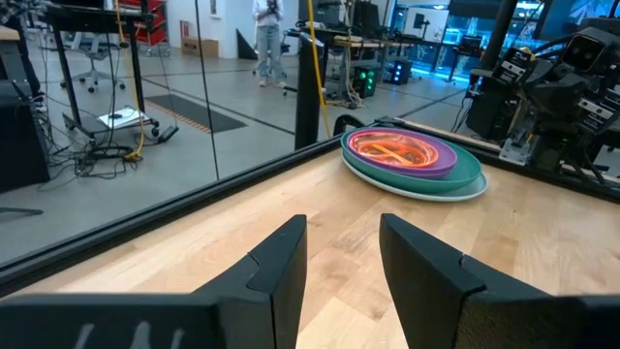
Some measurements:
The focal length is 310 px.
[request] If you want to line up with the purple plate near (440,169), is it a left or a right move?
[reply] The answer is right.
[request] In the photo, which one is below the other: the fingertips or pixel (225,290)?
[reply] Pixel (225,290) appears below the fingertips in the photo.
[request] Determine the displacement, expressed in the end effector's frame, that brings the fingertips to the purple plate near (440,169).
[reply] The gripper should go 7.5 in to the right, 4.0 in down and 14.8 in forward.
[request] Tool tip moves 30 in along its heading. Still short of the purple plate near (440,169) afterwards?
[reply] No.
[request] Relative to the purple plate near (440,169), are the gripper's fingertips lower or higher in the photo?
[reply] The gripper's fingertips are lower in the photo.
